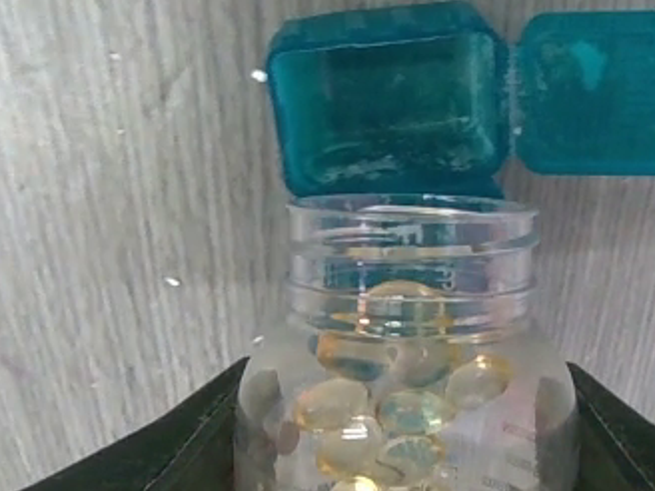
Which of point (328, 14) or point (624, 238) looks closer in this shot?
point (328, 14)

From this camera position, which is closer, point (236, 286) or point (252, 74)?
point (252, 74)

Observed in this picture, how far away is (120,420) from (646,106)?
0.137m

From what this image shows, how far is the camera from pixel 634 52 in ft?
0.396

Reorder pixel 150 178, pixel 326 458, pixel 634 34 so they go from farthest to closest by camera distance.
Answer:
pixel 150 178 > pixel 634 34 > pixel 326 458

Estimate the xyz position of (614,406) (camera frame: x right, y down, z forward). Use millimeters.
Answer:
(41, 23, 108)

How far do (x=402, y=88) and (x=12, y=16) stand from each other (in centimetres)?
7.0

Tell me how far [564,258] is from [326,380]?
0.093 m

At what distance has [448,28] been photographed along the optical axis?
124 mm

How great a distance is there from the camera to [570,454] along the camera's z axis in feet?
0.355

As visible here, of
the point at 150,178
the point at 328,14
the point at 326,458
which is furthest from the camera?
the point at 150,178

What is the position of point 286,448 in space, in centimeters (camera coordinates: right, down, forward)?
(-0.5, 2.5, 9.7)

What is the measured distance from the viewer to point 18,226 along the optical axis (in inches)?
6.48

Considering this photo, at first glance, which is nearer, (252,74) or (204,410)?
(204,410)

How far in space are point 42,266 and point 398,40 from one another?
0.297 ft

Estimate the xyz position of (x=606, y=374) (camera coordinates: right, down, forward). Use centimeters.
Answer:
(7.0, 3.2, 19.0)

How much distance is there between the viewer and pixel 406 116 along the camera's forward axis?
0.429 ft

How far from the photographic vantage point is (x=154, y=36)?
146 millimetres

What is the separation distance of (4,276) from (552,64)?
0.118 m

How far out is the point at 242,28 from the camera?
146 millimetres

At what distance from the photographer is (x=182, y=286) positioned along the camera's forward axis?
0.567ft

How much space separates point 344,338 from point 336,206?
0.018 metres

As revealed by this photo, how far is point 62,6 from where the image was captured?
143mm
